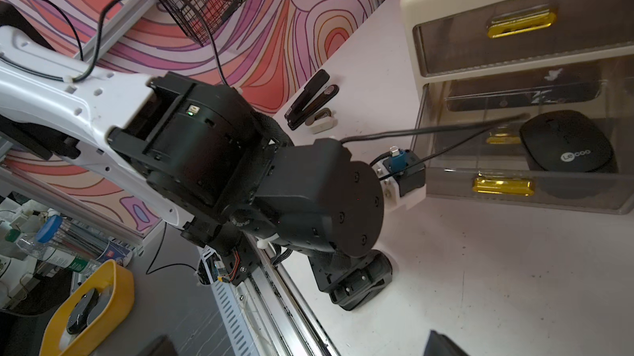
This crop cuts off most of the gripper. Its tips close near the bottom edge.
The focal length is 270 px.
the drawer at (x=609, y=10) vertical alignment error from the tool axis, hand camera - 11.8 cm up
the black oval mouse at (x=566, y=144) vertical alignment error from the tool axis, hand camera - 1.1 cm up
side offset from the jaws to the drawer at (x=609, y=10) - 25.0 cm right
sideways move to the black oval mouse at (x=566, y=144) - 26.9 cm right
